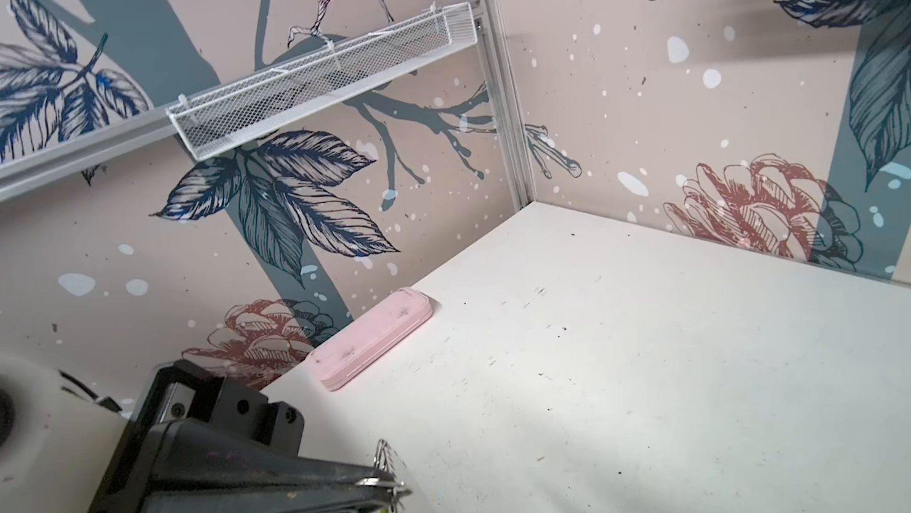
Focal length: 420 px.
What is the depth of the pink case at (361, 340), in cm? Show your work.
True size ≈ 20.2 cm
Opposite edges: (317, 376), (422, 294)
Size in pixels = sqrt((422 - 317)^2 + (376 - 294)^2) = 133 px
Depth = focal length * true size / size in pixels = 420 * 20.2 / 133 = 63.8 cm
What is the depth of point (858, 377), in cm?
40.8
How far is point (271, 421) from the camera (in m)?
0.205
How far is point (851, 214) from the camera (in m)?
0.512
